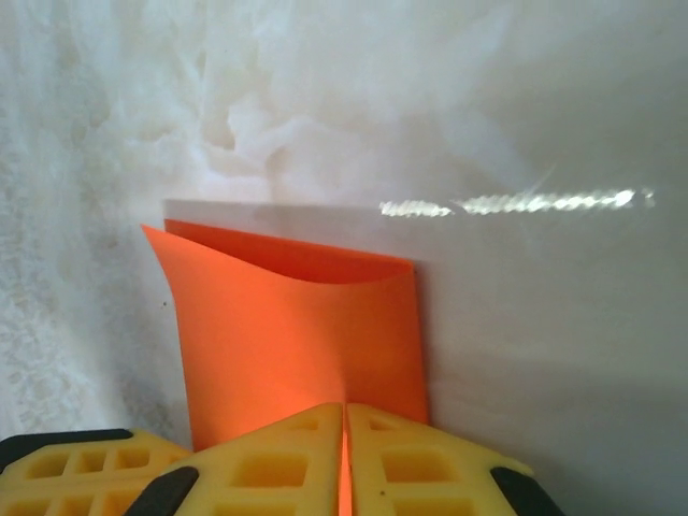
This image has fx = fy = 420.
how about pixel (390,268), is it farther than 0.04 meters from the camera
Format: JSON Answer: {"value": true}
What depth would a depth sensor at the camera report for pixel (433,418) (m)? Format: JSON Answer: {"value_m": 0.081}
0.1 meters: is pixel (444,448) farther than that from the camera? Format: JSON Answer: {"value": false}
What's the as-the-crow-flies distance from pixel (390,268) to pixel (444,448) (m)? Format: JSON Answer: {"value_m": 0.032}
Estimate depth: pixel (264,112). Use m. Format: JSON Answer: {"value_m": 0.094}
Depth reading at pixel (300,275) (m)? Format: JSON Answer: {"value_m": 0.097}
